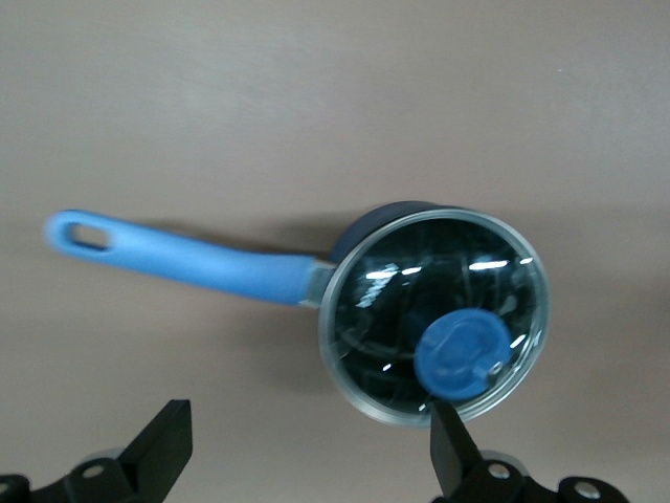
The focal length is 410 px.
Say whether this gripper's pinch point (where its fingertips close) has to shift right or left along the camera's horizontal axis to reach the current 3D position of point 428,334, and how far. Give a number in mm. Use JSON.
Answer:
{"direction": "right", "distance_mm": 66}

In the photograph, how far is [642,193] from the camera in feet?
1.254

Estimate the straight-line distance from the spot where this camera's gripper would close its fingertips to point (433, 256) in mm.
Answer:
165

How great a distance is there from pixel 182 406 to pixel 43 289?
0.287 meters

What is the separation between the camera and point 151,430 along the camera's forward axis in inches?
4.91

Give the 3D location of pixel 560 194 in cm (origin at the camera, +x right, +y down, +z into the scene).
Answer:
(20.6, -5.7, 37.4)

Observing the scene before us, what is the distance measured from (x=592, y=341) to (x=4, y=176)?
22.04 inches

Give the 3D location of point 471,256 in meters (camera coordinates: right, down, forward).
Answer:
(0.098, 0.000, 0.299)

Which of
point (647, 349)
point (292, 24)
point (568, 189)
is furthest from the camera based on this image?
point (647, 349)

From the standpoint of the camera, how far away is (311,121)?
1.103 ft

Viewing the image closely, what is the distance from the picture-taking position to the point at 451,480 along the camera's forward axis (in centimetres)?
12.0

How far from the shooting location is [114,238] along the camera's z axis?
24.9 cm

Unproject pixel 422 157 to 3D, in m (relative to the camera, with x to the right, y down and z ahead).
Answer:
(0.073, -0.086, 0.353)

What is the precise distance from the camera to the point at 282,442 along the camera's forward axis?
0.407 meters

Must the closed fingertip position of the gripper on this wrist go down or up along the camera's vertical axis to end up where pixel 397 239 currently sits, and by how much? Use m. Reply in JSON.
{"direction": "up", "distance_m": 0.074}

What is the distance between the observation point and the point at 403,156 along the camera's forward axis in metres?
0.351

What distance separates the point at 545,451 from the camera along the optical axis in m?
0.443

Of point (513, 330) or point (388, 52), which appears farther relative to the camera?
point (388, 52)

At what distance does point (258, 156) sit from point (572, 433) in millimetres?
438

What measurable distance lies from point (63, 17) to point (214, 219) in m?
0.183

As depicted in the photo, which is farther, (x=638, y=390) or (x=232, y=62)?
(x=638, y=390)

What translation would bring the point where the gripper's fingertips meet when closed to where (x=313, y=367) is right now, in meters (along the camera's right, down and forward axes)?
(-0.014, 0.045, 0.227)

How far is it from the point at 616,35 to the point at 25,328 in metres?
0.572

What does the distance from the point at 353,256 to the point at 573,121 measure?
245 millimetres

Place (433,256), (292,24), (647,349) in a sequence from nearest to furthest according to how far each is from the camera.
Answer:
(433,256) → (292,24) → (647,349)

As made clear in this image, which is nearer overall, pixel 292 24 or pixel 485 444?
pixel 292 24

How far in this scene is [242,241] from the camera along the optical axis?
1.164 feet
